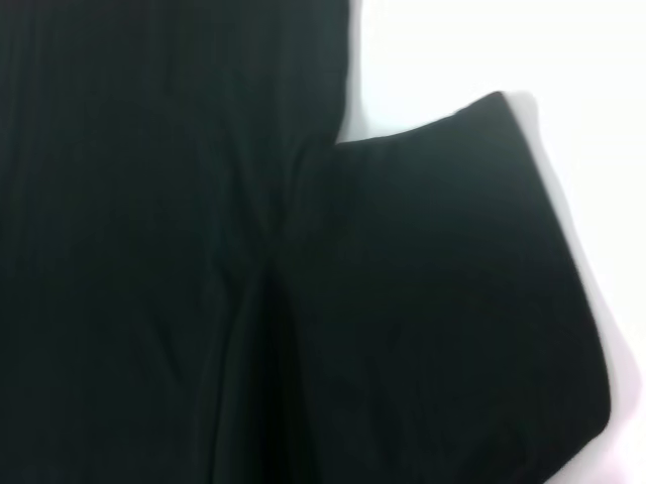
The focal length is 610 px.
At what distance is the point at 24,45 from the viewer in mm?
455

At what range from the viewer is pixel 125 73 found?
1.263 ft

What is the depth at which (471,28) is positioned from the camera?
277 mm

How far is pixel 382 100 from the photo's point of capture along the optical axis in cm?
28.8

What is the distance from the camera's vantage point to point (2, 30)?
479mm
